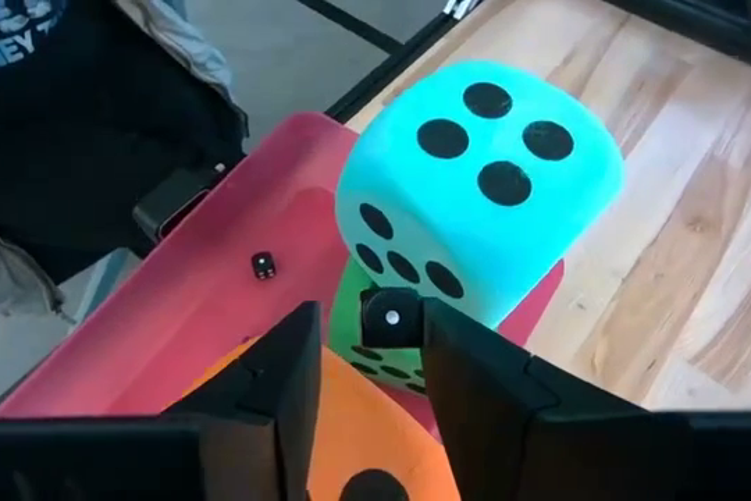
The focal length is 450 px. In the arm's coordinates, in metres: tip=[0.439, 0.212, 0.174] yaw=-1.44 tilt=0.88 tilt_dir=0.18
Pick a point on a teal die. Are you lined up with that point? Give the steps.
Teal die: at (481, 176)
Where the gripper would land if lowered straight down: (378, 325)
Gap right in the image: about 0.037 m
Gap up in the image: about 0.056 m
Image right, in the arm's axes = (cos(yaw), sin(yaw)) = (cos(-1.44), sin(-1.44)) = (0.130, -0.991)
Image up, in the arm's axes = (-sin(yaw), cos(yaw)) = (0.991, 0.130)
Move = gap right * image right + gap up * image up = 0.037 * (0.130, -0.991) + 0.056 * (0.991, 0.130) = (0.060, -0.029) m
Goal = tip + move = (0.439, 0.212) + (0.060, -0.029) = (0.499, 0.183) m
Length of the move = sqrt(0.060^2 + (-0.029)^2) = 0.067 m
Lined up (within 0.02 m)? 0.067 >= 0.02, so no
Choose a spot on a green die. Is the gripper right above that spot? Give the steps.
Green die: at (391, 366)
Where the gripper would land if lowered straight down: (378, 325)
Gap right in the image: about 0.010 m
Gap up in the image: about 0.024 m (measured in the arm's xy plane; from this camera angle, the point appears below the landing spot)
Image right, in the arm's axes = (cos(yaw), sin(yaw)) = (cos(-1.44), sin(-1.44)) = (0.130, -0.991)
Image up, in the arm's axes = (-sin(yaw), cos(yaw)) = (0.991, 0.130)
Move = gap right * image right + gap up * image up = 0.010 * (0.130, -0.991) + 0.024 * (0.991, 0.130) = (0.025, -0.007) m
Goal = tip + move = (0.439, 0.212) + (0.025, -0.007) = (0.464, 0.205) m
Length of the move = sqrt(0.025^2 + (-0.007)^2) = 0.026 m
Lined up (within 0.02 m)? 0.026 >= 0.02, so no
